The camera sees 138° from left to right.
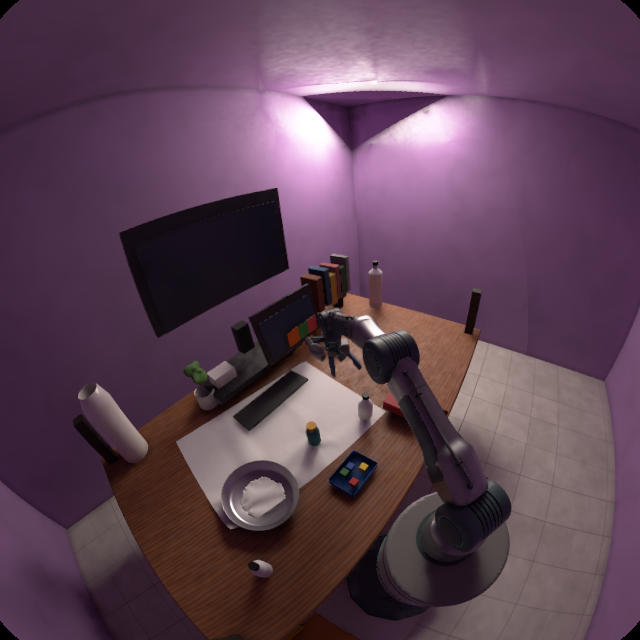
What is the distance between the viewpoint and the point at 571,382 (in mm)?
1805

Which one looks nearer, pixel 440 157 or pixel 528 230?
pixel 528 230

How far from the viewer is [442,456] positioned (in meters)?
0.41

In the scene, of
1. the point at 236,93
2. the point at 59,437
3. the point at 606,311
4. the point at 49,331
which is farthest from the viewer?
the point at 606,311

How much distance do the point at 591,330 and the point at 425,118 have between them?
266.5 cm

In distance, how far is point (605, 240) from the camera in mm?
1268

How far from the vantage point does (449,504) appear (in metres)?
0.38

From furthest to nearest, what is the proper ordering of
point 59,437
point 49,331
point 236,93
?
point 236,93, point 59,437, point 49,331

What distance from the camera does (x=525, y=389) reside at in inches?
75.41

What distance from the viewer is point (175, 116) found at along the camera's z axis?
1139 millimetres

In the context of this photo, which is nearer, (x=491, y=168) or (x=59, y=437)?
(x=59, y=437)

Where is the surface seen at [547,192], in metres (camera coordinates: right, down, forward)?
(1.979, -1.109, 1.506)

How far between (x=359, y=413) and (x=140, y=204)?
5.425ft

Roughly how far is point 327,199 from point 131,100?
199.2 centimetres

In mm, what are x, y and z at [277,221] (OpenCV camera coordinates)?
(-231, -536, 1362)

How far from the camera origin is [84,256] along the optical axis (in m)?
1.03

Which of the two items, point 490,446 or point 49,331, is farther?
point 490,446

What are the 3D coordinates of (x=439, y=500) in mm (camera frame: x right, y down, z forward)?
(323, 489, 550)

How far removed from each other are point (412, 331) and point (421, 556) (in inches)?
54.83

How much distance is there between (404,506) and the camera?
4.347 ft

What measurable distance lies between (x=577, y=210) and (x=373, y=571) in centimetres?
298.9

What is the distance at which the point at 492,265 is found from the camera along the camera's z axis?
2.19 m

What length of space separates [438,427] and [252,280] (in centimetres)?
114.7
